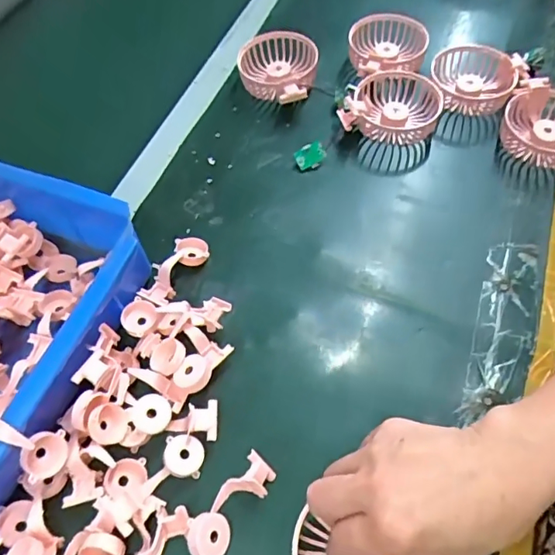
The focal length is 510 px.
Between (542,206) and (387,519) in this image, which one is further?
(542,206)

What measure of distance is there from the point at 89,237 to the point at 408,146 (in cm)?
33.1

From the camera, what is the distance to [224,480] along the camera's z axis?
1.216 ft

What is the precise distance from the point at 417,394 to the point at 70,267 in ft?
1.049

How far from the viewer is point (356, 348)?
0.418 metres

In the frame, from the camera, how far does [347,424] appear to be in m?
0.388

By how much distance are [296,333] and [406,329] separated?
0.301 ft

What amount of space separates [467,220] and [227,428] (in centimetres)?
29.7

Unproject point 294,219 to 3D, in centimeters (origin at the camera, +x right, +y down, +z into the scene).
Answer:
(1.6, -5.5, 48.7)

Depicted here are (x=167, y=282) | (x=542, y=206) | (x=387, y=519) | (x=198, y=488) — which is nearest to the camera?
(x=387, y=519)

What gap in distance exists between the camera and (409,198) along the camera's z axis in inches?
19.80

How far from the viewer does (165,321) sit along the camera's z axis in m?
0.431

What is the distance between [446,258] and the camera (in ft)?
1.519

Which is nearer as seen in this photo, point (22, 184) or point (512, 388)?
point (512, 388)

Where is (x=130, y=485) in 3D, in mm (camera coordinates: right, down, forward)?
(-105, 148, 366)

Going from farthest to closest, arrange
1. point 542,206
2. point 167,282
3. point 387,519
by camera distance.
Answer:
1. point 542,206
2. point 167,282
3. point 387,519

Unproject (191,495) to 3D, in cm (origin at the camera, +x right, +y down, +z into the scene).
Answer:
(-6.2, 15.7, 36.9)

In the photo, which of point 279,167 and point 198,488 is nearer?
point 198,488

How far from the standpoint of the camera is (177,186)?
0.516 metres

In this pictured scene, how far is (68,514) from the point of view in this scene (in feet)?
1.174

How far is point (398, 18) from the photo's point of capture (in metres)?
0.592

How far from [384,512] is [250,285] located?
23.0 centimetres

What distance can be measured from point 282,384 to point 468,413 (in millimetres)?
143
